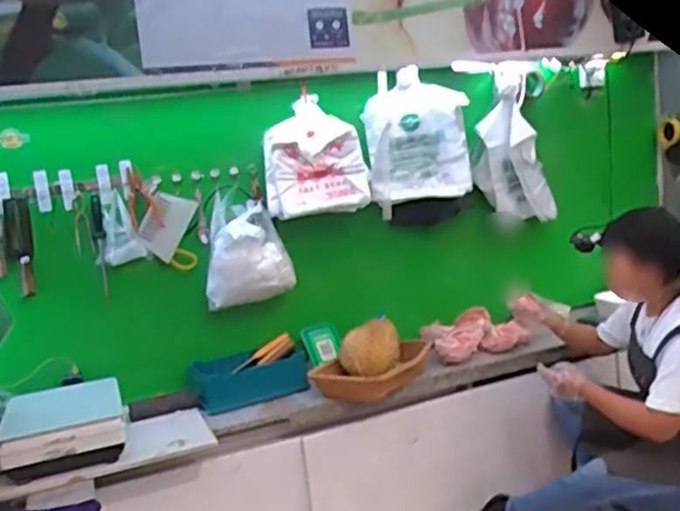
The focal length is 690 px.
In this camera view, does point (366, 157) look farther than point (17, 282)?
Yes

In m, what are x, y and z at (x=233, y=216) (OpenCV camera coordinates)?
(-0.224, -0.082, 1.447)

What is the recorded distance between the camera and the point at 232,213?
1446 mm

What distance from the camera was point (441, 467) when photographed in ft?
5.67

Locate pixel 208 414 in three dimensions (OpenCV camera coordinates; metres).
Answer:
(-0.291, 0.351, 1.519)

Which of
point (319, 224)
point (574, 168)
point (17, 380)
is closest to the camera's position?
point (17, 380)

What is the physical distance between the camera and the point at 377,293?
5.988 feet

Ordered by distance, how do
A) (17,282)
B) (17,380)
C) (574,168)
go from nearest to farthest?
1. (17,282)
2. (17,380)
3. (574,168)

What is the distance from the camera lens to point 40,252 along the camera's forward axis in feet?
4.11

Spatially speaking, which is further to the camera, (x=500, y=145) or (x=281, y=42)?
(x=500, y=145)

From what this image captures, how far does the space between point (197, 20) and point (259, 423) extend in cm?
87.1

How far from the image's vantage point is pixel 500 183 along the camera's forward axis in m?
1.71

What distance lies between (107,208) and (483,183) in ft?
2.98

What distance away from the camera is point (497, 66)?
1598 mm

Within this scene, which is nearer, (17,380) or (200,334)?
(17,380)

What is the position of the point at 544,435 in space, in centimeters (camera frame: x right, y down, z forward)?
(52.0, 45.6, 173.9)

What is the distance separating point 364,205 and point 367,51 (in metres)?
0.35

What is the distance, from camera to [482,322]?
180.2cm

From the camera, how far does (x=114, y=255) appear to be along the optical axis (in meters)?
1.36

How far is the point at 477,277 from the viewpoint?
1.82 metres

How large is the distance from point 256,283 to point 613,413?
0.84 m

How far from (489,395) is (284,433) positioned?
52.6 cm

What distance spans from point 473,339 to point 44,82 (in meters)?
1.19
